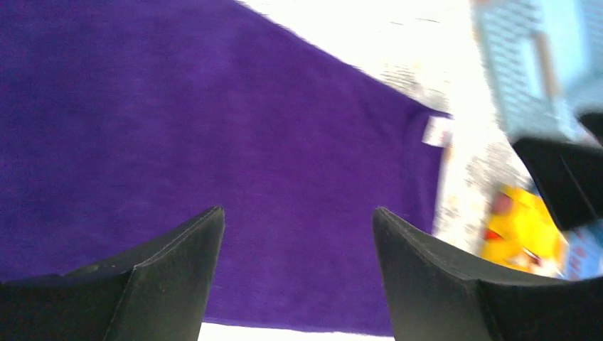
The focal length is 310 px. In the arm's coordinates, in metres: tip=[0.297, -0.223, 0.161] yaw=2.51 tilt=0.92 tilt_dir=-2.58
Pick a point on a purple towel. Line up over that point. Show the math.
Purple towel: at (178, 111)
Spot straight below the gripper: (227, 188)
Offset right in the image ≈ -0.042 m
Offset up in the image ≈ 0.068 m
Image right, in the arm's axes = (cos(yaw), sin(yaw)) = (cos(2.51), sin(2.51)) = (-0.807, 0.590)
Image up, in the arm's axes = (-sin(yaw), cos(yaw)) = (-0.590, -0.807)
Move = offset right · image right + offset up · image up = -0.042 · (-0.807, 0.590) + 0.068 · (-0.590, -0.807) = (-0.006, -0.080) m
New position = tip + move = (0.297, -0.223) + (-0.006, -0.080) = (0.291, -0.303) m
Distance to move = √((-0.006)² + (-0.080)²) = 0.080 m
Lined up already (within 0.02 m)? 0.080 ≥ 0.02, so no
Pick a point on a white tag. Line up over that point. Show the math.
White tag: at (438, 129)
Spot straight below the gripper: (227, 188)
Offset right in the image ≈ 0.286 m
Offset up in the image ≈ 0.071 m
Image right, in the arm's axes = (cos(yaw), sin(yaw)) = (cos(2.51), sin(2.51)) = (-0.807, 0.590)
Image up, in the arm's axes = (-sin(yaw), cos(yaw)) = (-0.590, -0.807)
Move = offset right · image right + offset up · image up = 0.286 · (-0.807, 0.590) + 0.071 · (-0.590, -0.807) = (-0.273, 0.111) m
New position = tip + move = (0.297, -0.223) + (-0.273, 0.111) = (0.024, -0.112) m
Distance to move = √((-0.273)² + 0.111²) = 0.295 m
Lined up already (within 0.02 m)? 0.295 ≥ 0.02, so no
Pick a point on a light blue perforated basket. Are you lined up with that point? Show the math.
Light blue perforated basket: at (541, 35)
Spot straight below the gripper: (227, 188)
Offset right in the image ≈ 0.353 m
Offset up in the image ≈ 0.179 m
Image right, in the arm's axes = (cos(yaw), sin(yaw)) = (cos(2.51), sin(2.51)) = (-0.807, 0.590)
Image up, in the arm's axes = (-sin(yaw), cos(yaw)) = (-0.590, -0.807)
Move = offset right · image right + offset up · image up = 0.353 · (-0.807, 0.590) + 0.179 · (-0.590, -0.807) = (-0.390, 0.064) m
New position = tip + move = (0.297, -0.223) + (-0.390, 0.064) = (-0.093, -0.159) m
Distance to move = √((-0.390)² + 0.064²) = 0.395 m
Lined up (within 0.02 m)? 0.395 ≥ 0.02, so no
